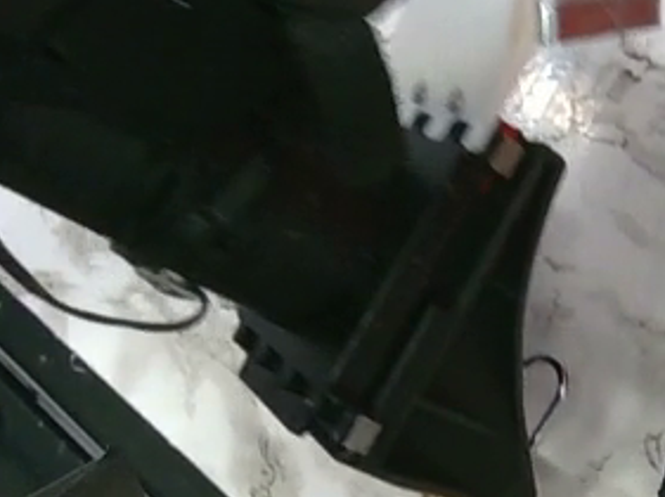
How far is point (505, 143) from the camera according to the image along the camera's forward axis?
0.24m

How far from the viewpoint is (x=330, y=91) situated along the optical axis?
0.577 ft

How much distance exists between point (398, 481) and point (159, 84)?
0.434 ft

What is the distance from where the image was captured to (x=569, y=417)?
1.052 ft

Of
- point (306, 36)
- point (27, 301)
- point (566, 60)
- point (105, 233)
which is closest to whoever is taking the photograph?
point (306, 36)

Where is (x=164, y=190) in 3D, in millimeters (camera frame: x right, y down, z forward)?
(-36, -12, 212)

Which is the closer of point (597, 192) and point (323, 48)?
point (323, 48)

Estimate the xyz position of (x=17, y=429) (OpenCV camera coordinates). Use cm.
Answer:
(-15.3, 8.9, 46.5)

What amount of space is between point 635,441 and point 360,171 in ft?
0.53

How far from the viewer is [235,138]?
0.684 ft

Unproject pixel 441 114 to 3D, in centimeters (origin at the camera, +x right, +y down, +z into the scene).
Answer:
(2.9, -3.4, 24.6)

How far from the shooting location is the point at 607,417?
313mm

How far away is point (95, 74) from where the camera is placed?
0.556 ft

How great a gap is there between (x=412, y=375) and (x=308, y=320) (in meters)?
0.03

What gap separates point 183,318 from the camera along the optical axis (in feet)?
1.38

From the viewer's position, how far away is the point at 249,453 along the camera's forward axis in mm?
390

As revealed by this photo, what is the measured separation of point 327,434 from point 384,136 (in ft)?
0.26

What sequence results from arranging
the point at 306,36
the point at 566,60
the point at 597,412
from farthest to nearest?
the point at 566,60 → the point at 597,412 → the point at 306,36

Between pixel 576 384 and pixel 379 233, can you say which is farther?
pixel 576 384

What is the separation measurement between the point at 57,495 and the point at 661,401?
23.3cm

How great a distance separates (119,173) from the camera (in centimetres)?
20.8

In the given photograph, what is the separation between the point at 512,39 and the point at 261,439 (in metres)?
0.21

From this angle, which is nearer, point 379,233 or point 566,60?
point 379,233
